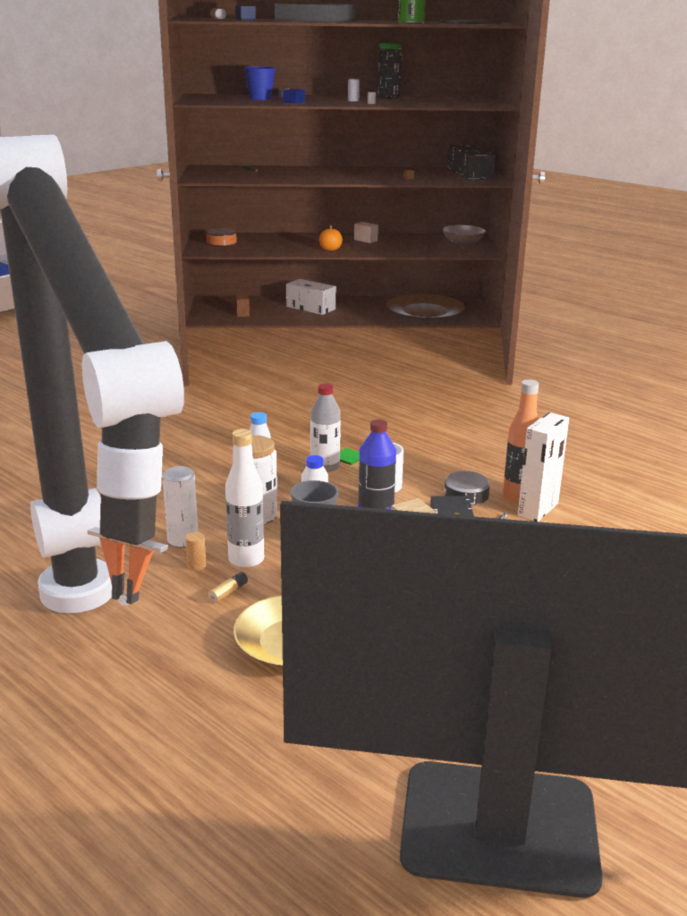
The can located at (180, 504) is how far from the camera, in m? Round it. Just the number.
1.6
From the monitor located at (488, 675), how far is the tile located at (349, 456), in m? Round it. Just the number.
1.0
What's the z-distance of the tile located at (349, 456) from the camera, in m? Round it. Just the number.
2.0
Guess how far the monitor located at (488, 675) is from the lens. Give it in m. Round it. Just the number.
1.0
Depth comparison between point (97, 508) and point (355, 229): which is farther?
point (355, 229)
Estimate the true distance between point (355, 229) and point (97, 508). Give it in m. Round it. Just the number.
1.6
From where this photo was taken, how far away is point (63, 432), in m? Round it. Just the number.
1.4
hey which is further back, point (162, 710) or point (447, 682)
point (162, 710)
